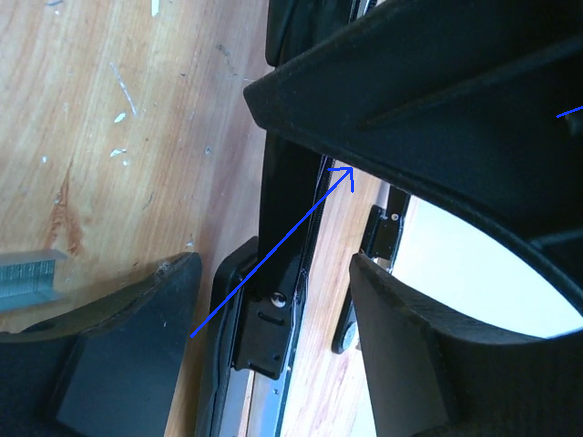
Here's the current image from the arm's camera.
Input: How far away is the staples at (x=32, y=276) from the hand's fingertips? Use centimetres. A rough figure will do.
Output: 8 cm
